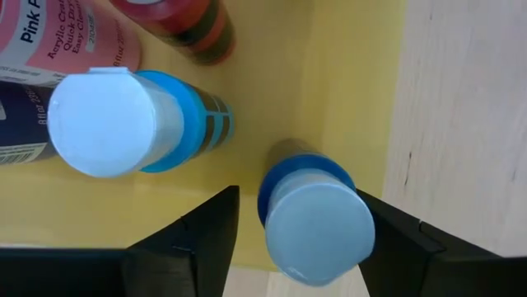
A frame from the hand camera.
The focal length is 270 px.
Question: With zero at the image's left edge, would a horizontal ruler reading at the blue paint bottle at pixel x=26, y=147 exceed one at the white cap at pixel x=116, y=115?
Answer: no

Question: Would shoving the blue paint bottle at pixel x=26, y=147 leftward bring it closer to the middle of the picture?
Answer: no

Question: If the white cap at pixel x=116, y=115 were put where the blue paint bottle at pixel x=26, y=147 is and the blue paint bottle at pixel x=26, y=147 where the white cap at pixel x=116, y=115 is, would the blue paint bottle at pixel x=26, y=147 be moving away from the camera?
Answer: no

Question: Relative to the white cap at pixel x=116, y=115, is a rightward gripper move in the camera view a move toward or away from it?
Answer: away from

